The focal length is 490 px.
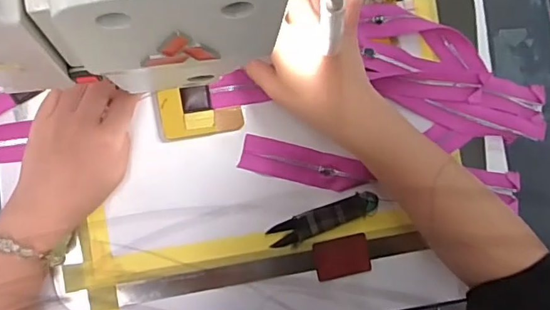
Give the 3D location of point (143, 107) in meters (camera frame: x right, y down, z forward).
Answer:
(-0.113, -0.041, 0.419)

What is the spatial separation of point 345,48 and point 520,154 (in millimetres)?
280

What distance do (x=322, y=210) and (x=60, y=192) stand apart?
22.3cm

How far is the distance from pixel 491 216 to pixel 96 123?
317 mm

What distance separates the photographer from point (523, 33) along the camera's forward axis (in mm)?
519

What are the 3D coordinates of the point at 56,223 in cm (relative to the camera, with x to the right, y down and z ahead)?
(-16.3, 5.1, 35.9)

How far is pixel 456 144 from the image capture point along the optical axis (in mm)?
490

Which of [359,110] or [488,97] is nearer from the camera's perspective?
[359,110]

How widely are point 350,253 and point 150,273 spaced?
0.181 m

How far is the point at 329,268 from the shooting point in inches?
17.77

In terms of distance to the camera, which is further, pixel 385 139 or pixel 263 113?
pixel 263 113

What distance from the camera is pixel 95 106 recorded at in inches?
14.42

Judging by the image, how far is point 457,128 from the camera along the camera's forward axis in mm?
486

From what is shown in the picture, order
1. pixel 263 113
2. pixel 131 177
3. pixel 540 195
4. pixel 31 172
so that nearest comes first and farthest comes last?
pixel 31 172 → pixel 131 177 → pixel 263 113 → pixel 540 195

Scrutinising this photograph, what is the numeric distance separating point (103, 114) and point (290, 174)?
175 millimetres

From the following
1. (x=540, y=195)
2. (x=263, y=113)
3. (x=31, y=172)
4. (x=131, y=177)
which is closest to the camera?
(x=31, y=172)

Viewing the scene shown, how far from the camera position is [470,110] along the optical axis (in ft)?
1.581

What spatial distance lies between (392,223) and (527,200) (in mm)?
185

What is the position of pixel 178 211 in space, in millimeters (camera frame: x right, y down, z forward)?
(-86, 49, 431)

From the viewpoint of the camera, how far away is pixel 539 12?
1.704ft

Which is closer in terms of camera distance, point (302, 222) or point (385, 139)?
point (385, 139)

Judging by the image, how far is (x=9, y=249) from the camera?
13.57 inches

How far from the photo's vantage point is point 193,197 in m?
0.434
